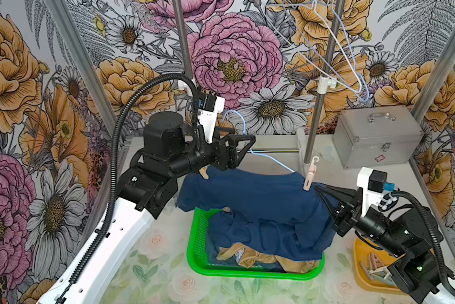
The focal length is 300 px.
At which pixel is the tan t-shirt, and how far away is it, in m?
(246, 258), 0.804 m
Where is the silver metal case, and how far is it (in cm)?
(384, 141), 104.9 cm
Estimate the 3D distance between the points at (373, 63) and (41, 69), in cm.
101.2
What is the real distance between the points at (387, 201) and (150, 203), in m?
0.423
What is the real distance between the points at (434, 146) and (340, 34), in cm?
53.7
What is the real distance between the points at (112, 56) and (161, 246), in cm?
64.5
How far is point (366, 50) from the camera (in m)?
0.989
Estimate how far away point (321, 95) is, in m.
0.853
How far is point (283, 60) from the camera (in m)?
1.017
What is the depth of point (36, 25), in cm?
79.2
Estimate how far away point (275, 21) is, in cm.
91.8
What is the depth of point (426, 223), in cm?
43.2
